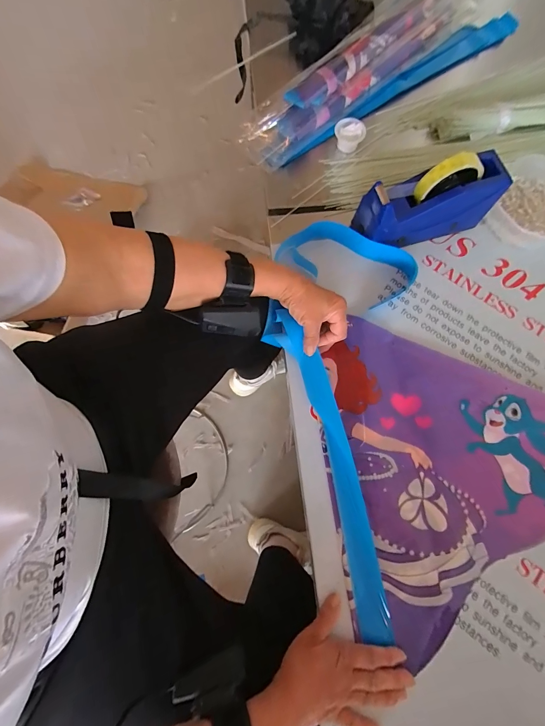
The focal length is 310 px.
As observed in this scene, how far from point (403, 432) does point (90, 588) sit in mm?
412

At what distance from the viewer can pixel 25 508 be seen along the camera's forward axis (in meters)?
0.18

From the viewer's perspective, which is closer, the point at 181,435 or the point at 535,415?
the point at 535,415

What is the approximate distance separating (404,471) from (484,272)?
13.73 inches

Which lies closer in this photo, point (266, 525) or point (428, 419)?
point (428, 419)

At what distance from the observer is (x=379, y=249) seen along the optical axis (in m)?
0.47

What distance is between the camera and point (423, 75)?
0.61 m

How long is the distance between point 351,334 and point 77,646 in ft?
1.58

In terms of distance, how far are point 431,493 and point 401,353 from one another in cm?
19.8

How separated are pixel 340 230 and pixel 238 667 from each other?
0.57 metres

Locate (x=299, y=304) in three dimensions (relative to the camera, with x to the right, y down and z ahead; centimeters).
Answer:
(3.4, -7.6, 39.7)

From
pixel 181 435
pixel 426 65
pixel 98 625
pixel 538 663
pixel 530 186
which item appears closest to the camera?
pixel 98 625

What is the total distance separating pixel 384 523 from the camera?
0.41 meters

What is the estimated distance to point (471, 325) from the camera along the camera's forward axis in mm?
483

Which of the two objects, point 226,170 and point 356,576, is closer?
point 356,576

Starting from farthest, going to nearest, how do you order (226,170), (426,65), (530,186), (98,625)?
(226,170) > (426,65) > (530,186) > (98,625)

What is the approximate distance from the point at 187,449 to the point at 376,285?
2.147ft

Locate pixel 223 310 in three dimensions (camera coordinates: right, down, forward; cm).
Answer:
(-5.8, -6.2, 36.0)

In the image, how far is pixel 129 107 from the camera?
1.12 m

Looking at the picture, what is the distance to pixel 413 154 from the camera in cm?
57.1

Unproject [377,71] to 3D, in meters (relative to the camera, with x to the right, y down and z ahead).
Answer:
(0.191, -0.530, 0.559)

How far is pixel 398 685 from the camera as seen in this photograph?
0.35 meters

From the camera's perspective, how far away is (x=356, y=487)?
42.0 cm
